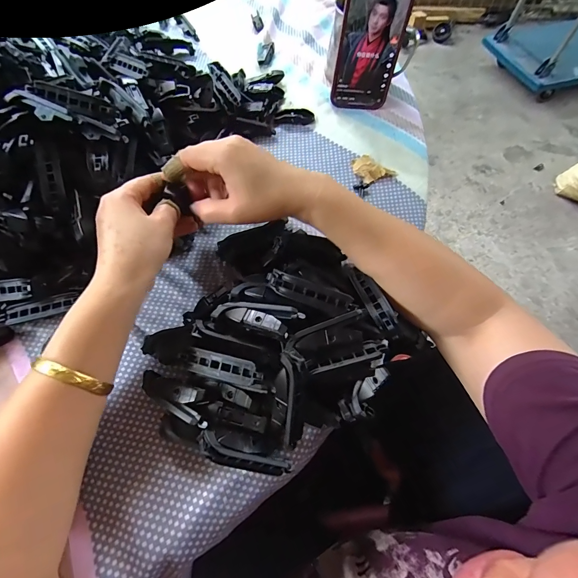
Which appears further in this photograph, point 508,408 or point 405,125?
point 405,125

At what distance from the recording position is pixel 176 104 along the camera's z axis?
34.8cm

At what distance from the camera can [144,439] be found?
0.857 ft

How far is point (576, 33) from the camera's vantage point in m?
1.602

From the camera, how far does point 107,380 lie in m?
0.234

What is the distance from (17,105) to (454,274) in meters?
0.421

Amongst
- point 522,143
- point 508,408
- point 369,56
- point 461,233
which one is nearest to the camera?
point 508,408

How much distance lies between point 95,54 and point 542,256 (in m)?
1.603

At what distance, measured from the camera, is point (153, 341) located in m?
0.281

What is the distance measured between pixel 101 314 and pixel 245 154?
15.8 cm

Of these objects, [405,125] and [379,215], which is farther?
[405,125]

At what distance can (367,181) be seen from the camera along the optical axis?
384 millimetres

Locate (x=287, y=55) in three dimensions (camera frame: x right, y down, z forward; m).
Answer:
(-0.003, -0.362, 0.480)

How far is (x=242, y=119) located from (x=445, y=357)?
0.361 meters

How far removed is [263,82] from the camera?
440 mm

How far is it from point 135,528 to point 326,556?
211mm

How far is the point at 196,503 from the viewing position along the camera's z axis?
0.790 ft

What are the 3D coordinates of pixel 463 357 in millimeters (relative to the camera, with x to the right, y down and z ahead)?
(153, 59, 300)

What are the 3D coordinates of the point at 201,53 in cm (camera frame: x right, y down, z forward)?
(-13.9, -37.2, 48.1)

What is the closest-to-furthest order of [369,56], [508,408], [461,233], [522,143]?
[508,408], [369,56], [461,233], [522,143]

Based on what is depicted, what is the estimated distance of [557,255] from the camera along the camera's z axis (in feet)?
4.507

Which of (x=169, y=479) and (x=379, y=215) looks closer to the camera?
(x=169, y=479)

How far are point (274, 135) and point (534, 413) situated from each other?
1.256ft
